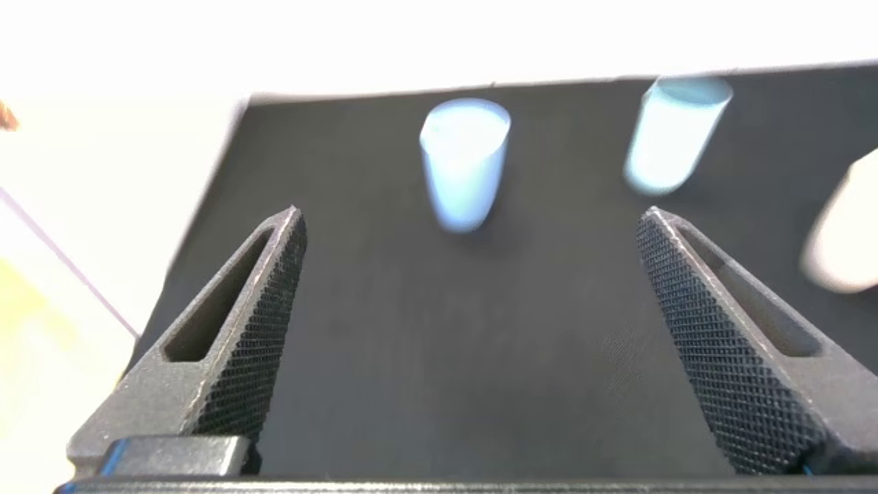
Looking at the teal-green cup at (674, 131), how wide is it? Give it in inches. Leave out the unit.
2.9
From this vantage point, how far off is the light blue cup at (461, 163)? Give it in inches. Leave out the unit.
15.4
